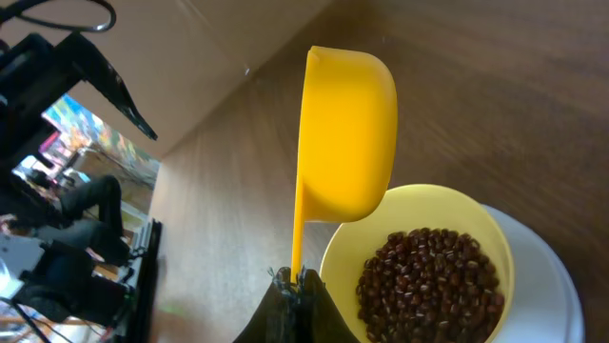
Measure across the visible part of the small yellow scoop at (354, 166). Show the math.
Real size ≈ 3.0 cm
Edge pixels: (298, 163), (390, 169)
Apparent size = √((390 − 298)² + (169 − 163)²) = 92 px
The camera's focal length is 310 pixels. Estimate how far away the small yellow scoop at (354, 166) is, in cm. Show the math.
Distance from the camera = focal length × real size / apparent size = 310 × 3.0 / 92 = 10.1 cm
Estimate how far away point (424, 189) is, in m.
0.211
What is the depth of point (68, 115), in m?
2.086
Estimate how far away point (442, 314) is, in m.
0.190
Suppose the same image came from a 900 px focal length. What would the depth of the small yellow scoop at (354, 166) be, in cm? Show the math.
Distance from the camera = focal length × real size / apparent size = 900 × 3.0 / 92 = 29.3 cm
